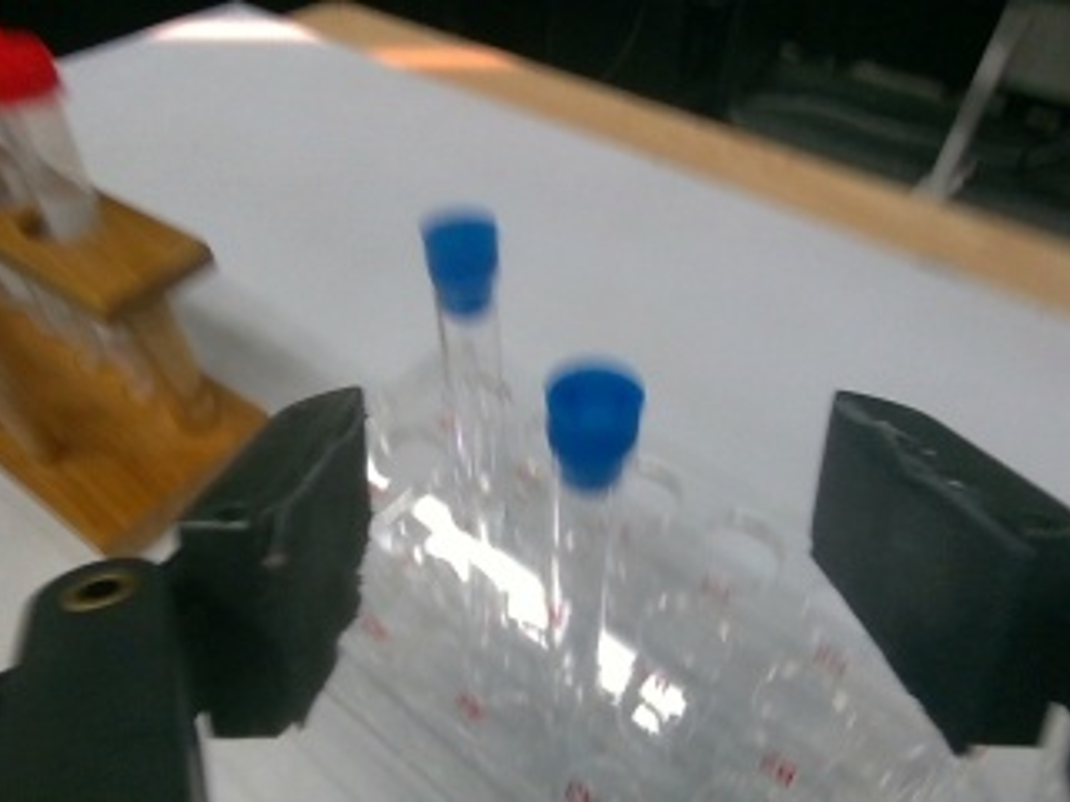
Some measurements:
With the blue cap at (593, 392) as the destination, does the wooden rack at (51, 365) travel closer to the camera or farther from the camera?
[A] closer [B] farther
Answer: A
In the wrist camera image, does the wooden rack at (51, 365) need to be moved right or left to be at the blue cap at (593, 392)?
[A] left [B] right
Answer: B
Compared with 3.5 centimetres, is the blue cap at (593, 392) narrower?
[A] No [B] Yes
Answer: B
